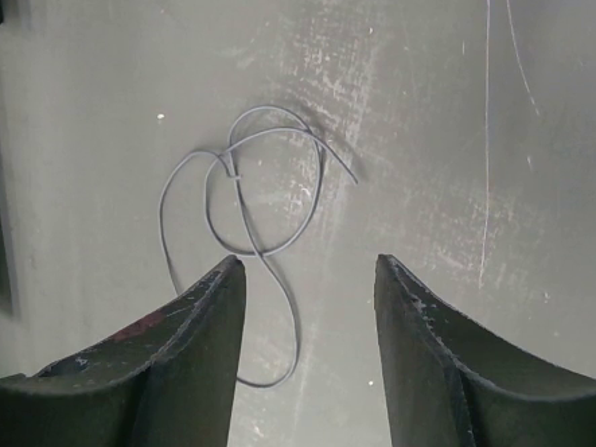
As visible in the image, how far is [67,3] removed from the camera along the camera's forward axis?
0.923 ft

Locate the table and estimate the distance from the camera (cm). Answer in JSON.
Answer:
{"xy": [565, 69], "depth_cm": 17.1}

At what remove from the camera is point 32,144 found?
1.101 feet

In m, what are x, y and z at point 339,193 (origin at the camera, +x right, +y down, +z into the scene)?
(0.019, -0.014, 0.232)

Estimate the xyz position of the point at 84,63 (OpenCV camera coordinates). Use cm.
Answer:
(-11.7, -8.8, 28.9)

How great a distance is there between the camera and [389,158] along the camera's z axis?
0.214 metres

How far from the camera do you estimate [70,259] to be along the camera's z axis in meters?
0.354

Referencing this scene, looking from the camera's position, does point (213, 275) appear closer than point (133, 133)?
Yes

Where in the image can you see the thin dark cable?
(272, 112)

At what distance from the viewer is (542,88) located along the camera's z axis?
17.6 cm

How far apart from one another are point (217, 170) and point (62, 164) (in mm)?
122

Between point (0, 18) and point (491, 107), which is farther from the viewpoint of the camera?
point (0, 18)

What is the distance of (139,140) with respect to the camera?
0.286m

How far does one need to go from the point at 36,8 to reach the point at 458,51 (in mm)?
239

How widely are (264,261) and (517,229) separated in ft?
0.405

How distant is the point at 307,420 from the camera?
0.288 m

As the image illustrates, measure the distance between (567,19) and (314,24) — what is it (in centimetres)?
9.6

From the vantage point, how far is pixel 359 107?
214 mm
